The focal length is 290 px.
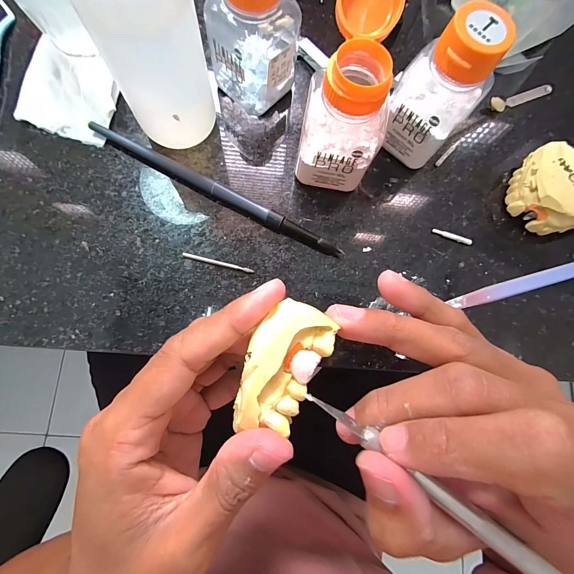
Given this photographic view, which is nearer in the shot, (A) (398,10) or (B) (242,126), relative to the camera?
(A) (398,10)

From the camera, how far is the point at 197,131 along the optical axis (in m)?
0.181

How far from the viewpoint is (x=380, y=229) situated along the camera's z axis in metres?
0.188

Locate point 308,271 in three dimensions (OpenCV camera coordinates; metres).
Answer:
(0.013, -0.009, 0.179)

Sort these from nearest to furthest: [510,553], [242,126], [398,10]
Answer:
[510,553]
[398,10]
[242,126]

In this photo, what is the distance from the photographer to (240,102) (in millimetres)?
194

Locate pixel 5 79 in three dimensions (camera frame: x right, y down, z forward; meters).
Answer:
(-0.178, -0.131, 0.187)

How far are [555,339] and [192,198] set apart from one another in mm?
241

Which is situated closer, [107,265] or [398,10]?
[398,10]

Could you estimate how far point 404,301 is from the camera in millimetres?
118

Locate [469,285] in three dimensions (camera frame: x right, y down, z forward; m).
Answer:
(0.115, -0.001, 0.185)

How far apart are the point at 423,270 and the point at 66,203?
8.64 inches

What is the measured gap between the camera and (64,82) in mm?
187

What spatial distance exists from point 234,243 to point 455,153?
6.40 inches

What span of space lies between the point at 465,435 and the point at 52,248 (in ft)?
0.699

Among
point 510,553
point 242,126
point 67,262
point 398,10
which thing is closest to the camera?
point 510,553

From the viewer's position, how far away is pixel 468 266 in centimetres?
18.8

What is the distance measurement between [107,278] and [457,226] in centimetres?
21.7

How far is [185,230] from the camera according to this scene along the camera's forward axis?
6.97 inches

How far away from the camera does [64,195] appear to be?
175 millimetres

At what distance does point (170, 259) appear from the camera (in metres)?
0.173

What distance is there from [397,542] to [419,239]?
0.155 metres

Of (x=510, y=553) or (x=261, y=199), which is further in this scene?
(x=261, y=199)
